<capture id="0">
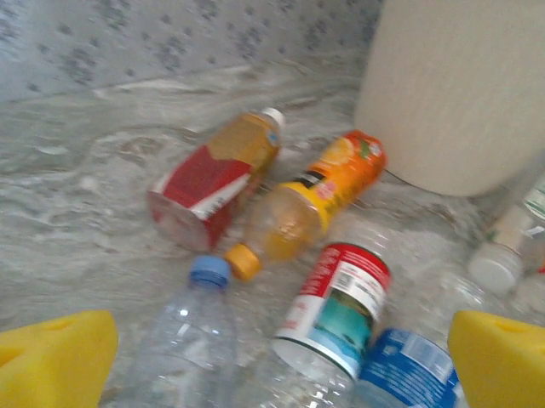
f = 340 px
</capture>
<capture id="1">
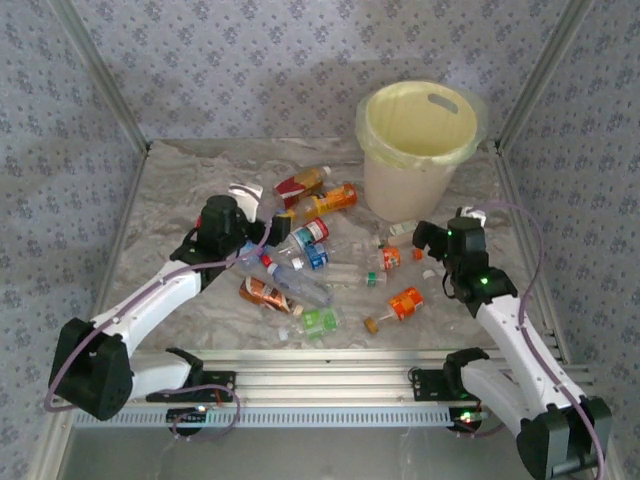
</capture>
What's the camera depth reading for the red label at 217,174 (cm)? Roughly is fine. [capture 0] 29 centimetres
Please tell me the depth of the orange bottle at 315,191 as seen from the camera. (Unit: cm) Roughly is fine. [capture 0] 30 centimetres
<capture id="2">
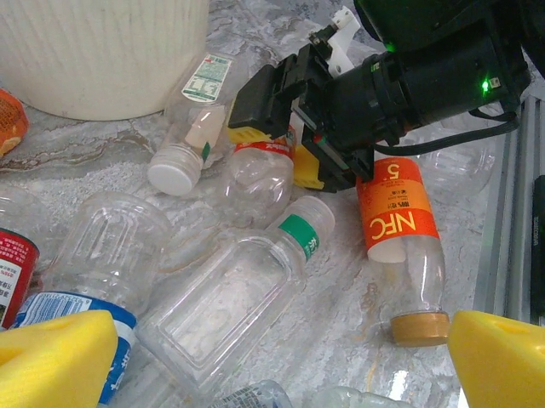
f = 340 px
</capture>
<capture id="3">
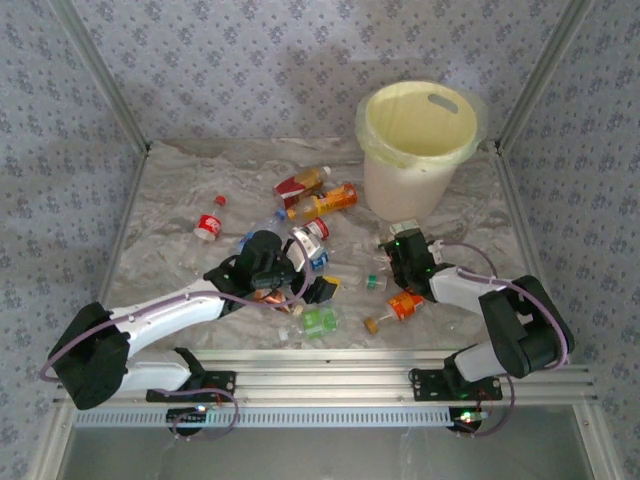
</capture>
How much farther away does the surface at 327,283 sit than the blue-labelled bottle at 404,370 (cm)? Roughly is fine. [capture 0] 3 centimetres
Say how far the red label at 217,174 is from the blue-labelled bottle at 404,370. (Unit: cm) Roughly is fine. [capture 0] 20 centimetres
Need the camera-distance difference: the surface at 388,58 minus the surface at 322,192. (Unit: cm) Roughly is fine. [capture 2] -12 centimetres
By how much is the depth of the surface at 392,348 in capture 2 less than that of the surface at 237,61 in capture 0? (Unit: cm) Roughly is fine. 26 centimetres
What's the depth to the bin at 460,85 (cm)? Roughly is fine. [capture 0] 29 centimetres
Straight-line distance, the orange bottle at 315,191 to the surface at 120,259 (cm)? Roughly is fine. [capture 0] 19 centimetres
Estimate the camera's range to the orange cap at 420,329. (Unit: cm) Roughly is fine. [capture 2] 23 centimetres
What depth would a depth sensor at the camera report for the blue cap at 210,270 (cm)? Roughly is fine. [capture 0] 26 centimetres
